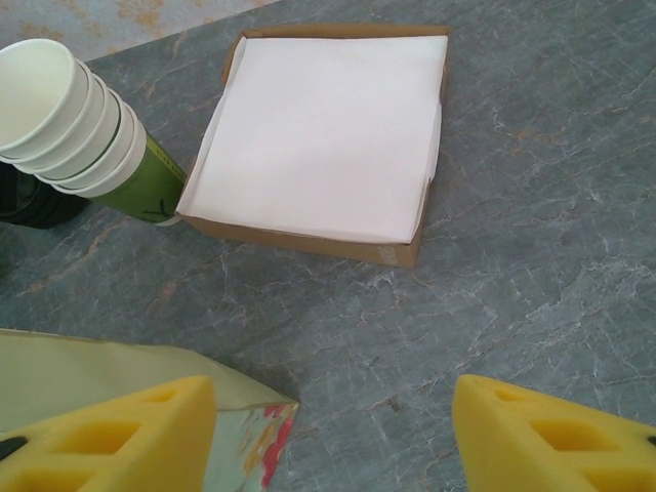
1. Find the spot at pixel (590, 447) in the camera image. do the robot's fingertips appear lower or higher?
Higher.
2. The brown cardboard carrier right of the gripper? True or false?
True.
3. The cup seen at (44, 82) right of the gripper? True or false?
False.
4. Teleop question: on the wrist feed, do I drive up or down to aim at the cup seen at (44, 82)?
Up.
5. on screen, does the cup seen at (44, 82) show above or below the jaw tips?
Above.
